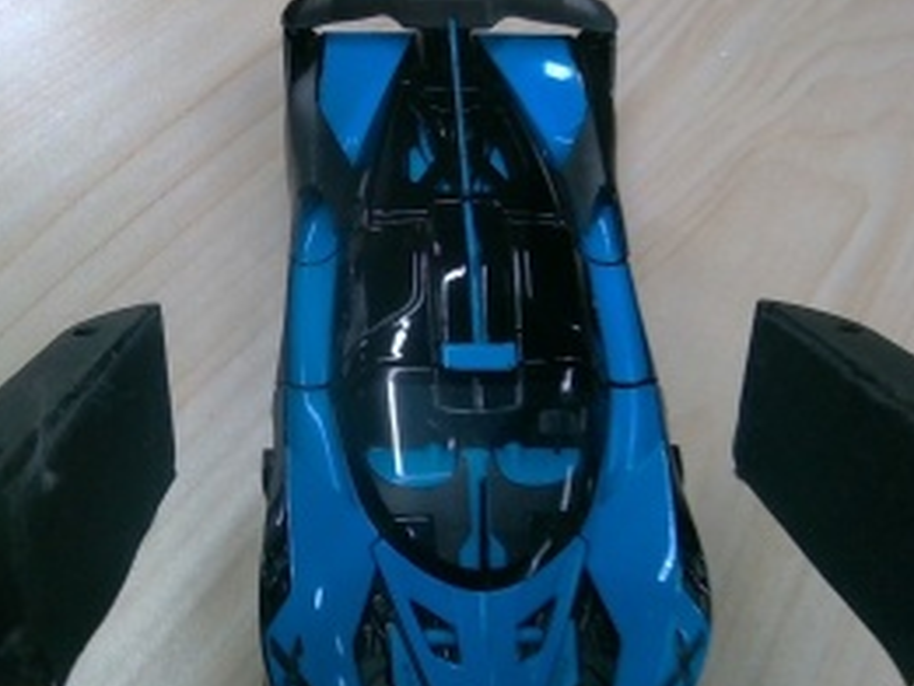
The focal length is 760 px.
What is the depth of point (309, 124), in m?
0.140
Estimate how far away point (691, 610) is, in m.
0.108
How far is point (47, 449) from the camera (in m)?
0.068
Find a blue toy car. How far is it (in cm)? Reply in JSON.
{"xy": [464, 404], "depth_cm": 11.9}
